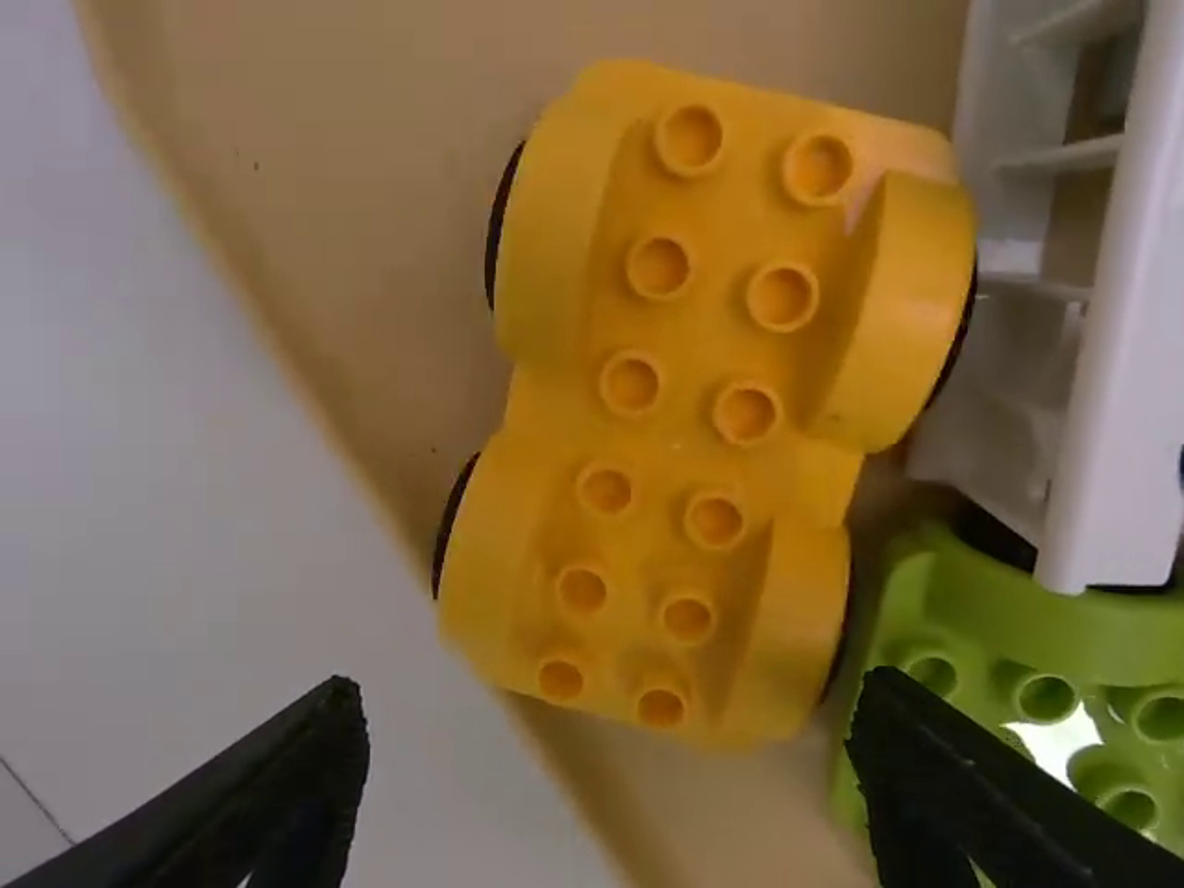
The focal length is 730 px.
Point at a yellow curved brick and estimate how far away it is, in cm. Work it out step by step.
Pixel: (733, 263)
Edges: (619, 719), (775, 94)
Span in the image = √((775 - 619)² + (719 - 94)²) = 644 px
True span ≈ 8.8 cm
Distance = focal length × true span / span in the image = 730 × 8.8 / 644 = 10.0 cm
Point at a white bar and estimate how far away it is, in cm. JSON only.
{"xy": [1096, 152], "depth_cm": 7.8}
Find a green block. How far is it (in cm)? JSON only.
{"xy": [1075, 679], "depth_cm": 9.5}
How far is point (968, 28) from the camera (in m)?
0.100
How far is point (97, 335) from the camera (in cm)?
14.1
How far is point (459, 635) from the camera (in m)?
0.108
